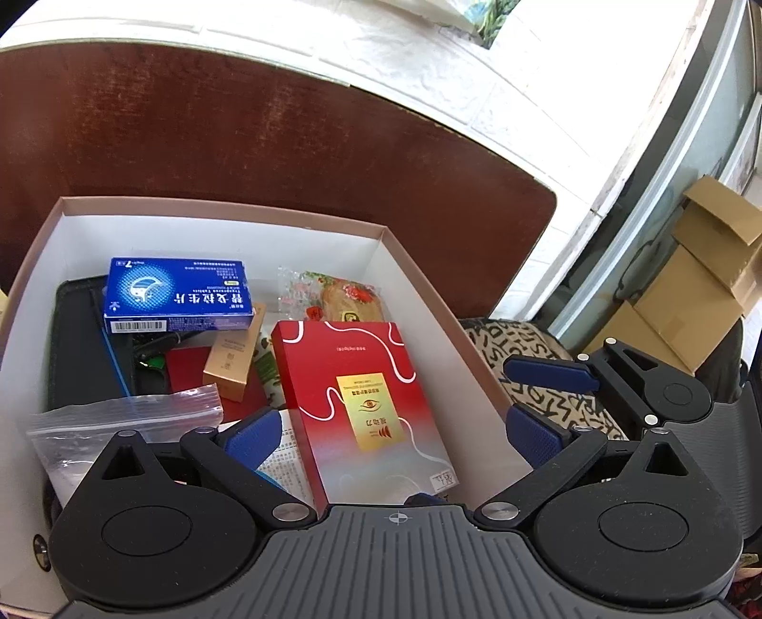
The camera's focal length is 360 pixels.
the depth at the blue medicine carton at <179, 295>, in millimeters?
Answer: 212 mm.
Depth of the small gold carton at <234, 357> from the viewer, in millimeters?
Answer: 227 mm.
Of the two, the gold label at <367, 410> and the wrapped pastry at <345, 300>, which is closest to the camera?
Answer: The gold label.
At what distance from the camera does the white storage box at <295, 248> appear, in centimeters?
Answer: 29.8 cm.
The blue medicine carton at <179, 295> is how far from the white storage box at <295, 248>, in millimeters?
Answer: 116 mm.
